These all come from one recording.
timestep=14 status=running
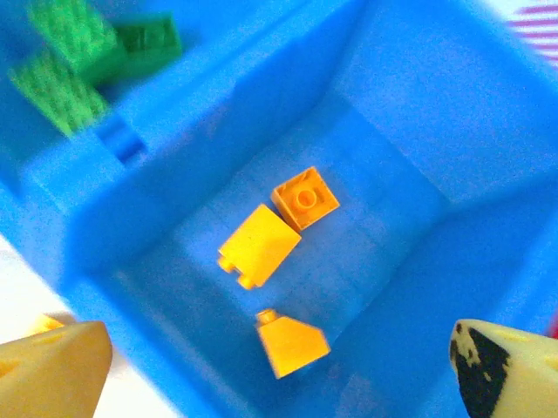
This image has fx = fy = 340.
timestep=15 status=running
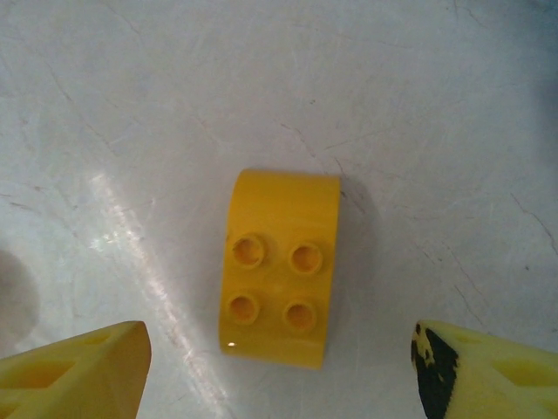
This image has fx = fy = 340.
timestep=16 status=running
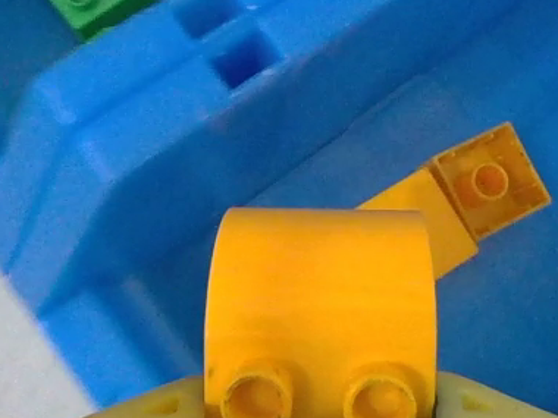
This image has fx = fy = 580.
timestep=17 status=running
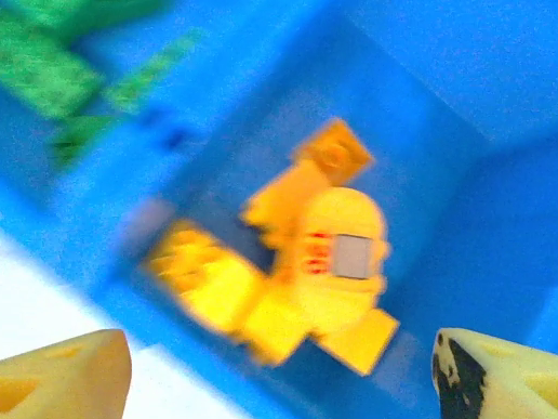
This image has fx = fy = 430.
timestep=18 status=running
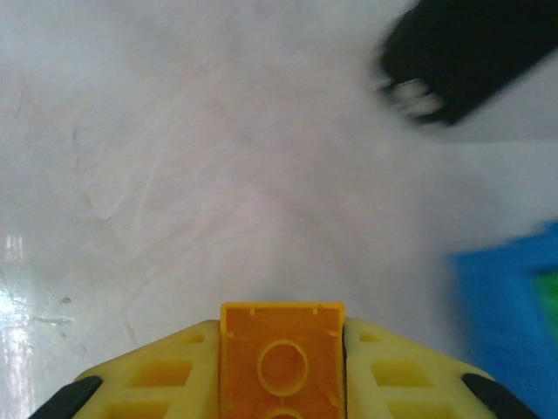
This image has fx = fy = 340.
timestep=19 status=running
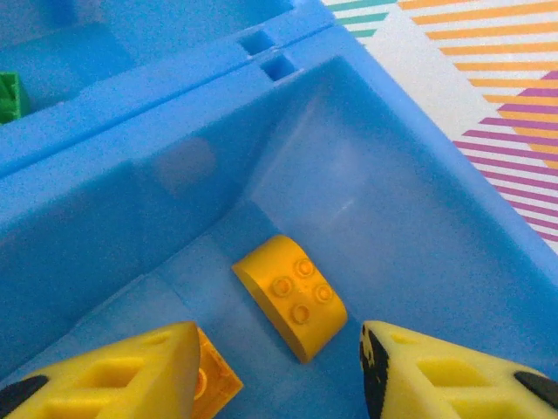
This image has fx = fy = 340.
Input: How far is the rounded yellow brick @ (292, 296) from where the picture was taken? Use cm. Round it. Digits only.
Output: 17
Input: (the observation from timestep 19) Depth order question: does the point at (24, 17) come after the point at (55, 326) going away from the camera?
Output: Yes
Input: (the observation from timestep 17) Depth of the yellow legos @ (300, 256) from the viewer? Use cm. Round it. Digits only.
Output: 18
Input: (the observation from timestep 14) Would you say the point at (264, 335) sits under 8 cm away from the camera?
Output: No
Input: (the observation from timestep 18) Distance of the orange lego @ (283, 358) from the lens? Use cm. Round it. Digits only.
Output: 7
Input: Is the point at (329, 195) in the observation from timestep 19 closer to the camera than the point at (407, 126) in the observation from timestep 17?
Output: Yes
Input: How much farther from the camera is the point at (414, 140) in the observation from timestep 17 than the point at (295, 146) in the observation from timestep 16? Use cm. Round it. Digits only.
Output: 10
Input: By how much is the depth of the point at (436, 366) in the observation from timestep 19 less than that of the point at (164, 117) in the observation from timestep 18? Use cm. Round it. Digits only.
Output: 13
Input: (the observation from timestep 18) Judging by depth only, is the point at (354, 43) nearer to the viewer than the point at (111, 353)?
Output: No
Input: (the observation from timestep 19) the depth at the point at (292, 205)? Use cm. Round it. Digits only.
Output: 17
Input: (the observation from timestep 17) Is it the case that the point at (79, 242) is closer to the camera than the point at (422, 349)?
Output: Yes
